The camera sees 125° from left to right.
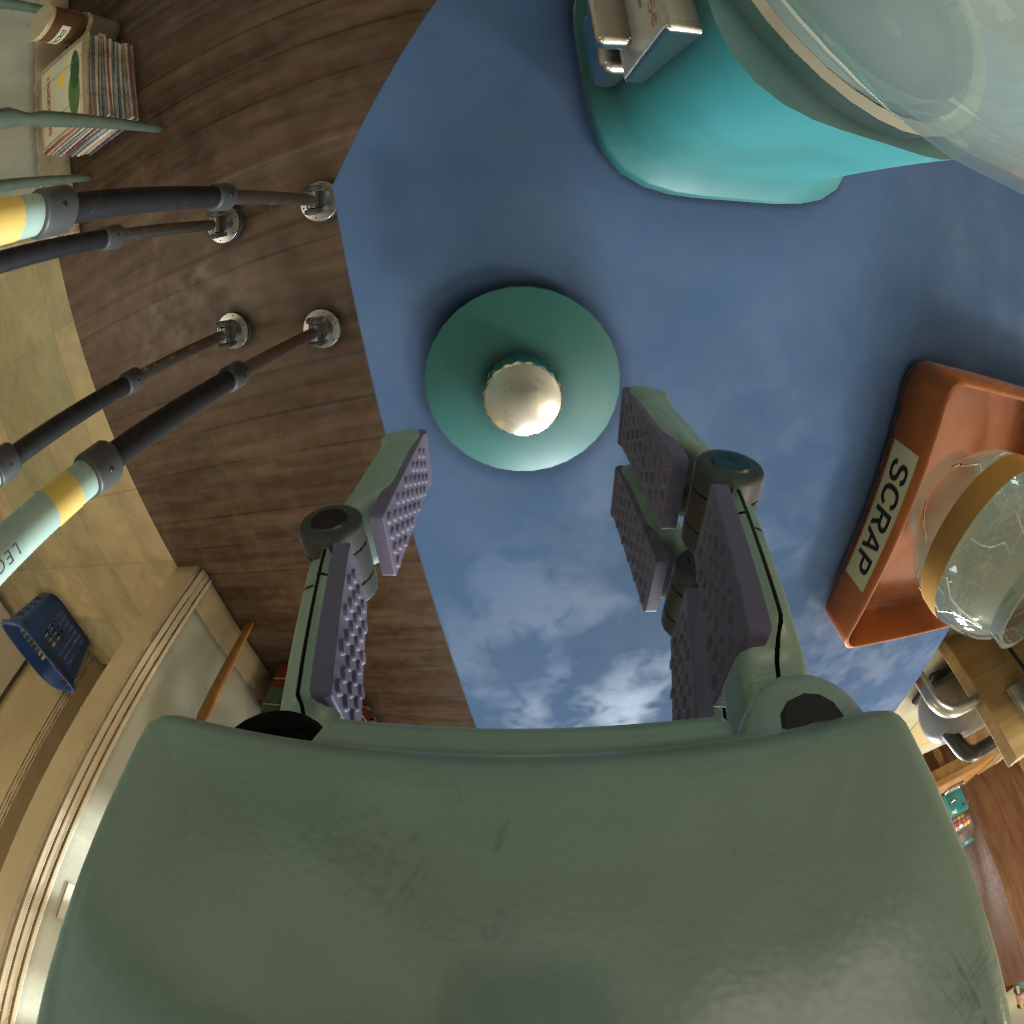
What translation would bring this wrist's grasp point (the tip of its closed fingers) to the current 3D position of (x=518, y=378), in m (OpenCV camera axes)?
(-0.001, -0.043, 0.049)

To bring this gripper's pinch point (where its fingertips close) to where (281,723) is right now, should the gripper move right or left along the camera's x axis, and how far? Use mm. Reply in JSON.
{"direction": "left", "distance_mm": 34}

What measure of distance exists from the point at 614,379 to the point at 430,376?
0.270ft

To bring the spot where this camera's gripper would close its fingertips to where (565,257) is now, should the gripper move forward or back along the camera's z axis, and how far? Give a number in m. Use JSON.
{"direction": "forward", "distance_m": 0.053}

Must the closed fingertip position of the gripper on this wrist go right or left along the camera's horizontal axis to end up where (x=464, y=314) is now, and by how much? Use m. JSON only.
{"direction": "left", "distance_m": 0.023}

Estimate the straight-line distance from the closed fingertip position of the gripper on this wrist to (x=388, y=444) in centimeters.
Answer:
4.0

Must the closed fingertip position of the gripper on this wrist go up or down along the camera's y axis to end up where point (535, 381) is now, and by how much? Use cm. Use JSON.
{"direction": "up", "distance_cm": 4.2}

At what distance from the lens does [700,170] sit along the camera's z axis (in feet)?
0.458

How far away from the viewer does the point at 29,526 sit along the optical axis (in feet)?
0.875

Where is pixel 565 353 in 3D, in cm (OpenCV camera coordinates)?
(2.3, -6.7, 19.1)

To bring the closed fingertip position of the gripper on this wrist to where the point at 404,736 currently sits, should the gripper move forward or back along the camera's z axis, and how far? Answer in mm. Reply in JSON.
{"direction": "back", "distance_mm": 87}

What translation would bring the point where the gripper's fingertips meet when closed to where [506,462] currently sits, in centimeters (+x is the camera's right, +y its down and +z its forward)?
(-0.6, -1.5, 9.4)

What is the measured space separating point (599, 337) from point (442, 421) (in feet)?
0.264

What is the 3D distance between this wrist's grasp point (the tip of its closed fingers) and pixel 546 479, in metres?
0.115

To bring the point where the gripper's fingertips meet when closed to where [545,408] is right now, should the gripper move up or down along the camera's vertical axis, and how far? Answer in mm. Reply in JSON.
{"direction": "up", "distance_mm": 32}

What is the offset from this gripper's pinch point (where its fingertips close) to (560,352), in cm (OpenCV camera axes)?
(1.7, -5.8, 6.0)

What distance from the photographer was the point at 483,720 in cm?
36.8

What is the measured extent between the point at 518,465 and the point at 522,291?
0.082 m

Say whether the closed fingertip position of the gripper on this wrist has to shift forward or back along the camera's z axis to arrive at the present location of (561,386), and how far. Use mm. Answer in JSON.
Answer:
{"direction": "forward", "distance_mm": 68}

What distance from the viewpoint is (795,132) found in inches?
3.12
